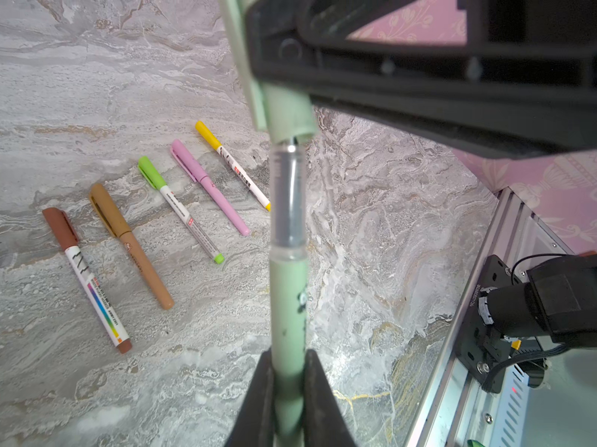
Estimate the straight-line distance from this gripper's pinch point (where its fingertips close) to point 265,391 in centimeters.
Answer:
2.4

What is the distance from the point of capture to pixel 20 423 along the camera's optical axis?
0.573ft

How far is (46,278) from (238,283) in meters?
0.164

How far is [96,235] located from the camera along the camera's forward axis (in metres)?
0.237

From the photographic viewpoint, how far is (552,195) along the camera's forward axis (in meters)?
0.528

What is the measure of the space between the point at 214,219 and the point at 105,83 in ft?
0.705

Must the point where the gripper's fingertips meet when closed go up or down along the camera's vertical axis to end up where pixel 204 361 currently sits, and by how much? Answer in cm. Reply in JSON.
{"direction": "down", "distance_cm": 6.9}

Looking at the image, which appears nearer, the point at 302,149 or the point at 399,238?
the point at 302,149

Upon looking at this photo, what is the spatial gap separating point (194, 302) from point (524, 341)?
1.418 feet

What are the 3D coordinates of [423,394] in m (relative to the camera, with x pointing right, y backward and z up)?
(0.145, -0.300, -0.186)

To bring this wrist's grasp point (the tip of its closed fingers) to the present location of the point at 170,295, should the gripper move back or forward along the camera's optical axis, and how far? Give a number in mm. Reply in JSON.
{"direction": "forward", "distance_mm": 143}

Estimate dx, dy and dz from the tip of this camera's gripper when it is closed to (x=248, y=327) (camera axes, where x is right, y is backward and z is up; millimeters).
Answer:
(-48, -161, -50)

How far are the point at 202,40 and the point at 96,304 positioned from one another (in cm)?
38.9

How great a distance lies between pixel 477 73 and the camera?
47 mm

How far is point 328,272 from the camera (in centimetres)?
31.6

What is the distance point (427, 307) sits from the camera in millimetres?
353

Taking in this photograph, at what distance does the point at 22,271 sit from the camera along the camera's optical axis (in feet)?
0.677

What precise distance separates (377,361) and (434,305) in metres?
0.124

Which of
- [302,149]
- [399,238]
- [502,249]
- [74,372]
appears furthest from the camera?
[502,249]

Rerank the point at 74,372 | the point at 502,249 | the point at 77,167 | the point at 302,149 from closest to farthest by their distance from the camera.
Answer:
the point at 302,149 < the point at 74,372 < the point at 77,167 < the point at 502,249

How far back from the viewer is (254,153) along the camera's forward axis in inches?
13.62

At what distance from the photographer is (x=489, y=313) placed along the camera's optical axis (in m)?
0.359

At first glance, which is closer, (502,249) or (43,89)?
(43,89)

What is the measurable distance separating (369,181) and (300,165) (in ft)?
1.192

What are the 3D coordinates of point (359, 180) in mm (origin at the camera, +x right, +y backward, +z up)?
(96, -402, 64)

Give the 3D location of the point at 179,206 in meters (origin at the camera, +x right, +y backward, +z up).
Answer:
(-0.128, -0.266, 0.017)

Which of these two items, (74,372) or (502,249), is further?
(502,249)
